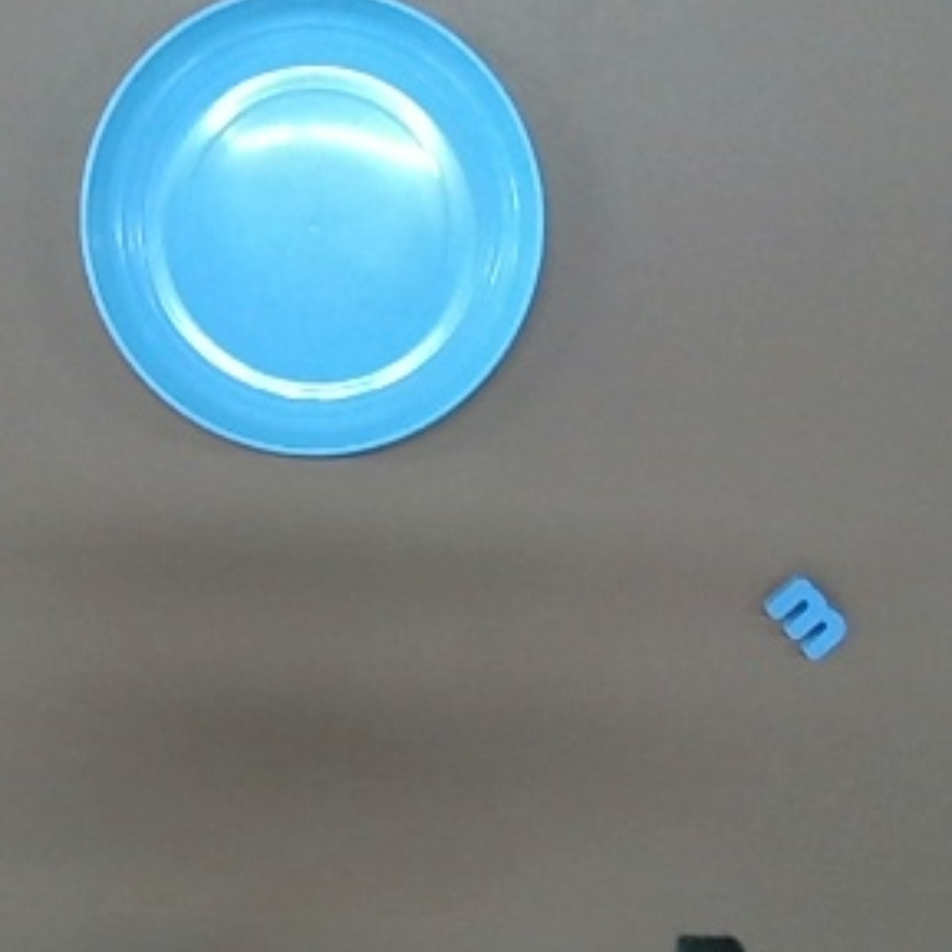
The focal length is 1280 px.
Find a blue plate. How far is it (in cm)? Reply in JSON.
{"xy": [311, 202], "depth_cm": 55.8}
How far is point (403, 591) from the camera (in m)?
0.594
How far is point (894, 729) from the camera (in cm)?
60.4
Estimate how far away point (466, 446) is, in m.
0.582
